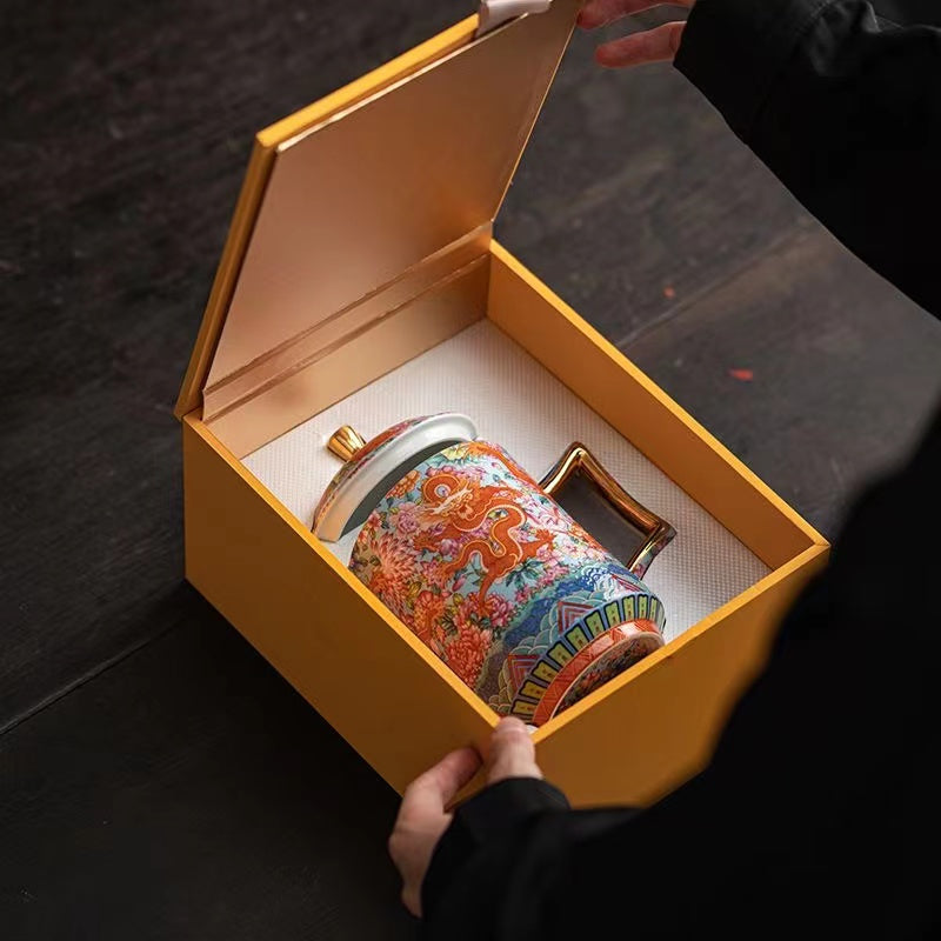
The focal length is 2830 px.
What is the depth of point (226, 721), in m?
1.121
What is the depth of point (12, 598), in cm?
114.2
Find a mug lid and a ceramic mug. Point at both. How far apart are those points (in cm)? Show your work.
Mug lid: at (381, 466), depth ≈ 107.7 cm
Ceramic mug: at (487, 566), depth ≈ 103.3 cm
Gap in the image plane ≈ 5.4 cm
Depth gap = 107.7 - 103.3 = 4.4 cm
Total distance = √(gap in the image plane² + depth gap²) = √(5.4² + 4.4²) = 7.0 cm
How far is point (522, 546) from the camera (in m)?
1.033
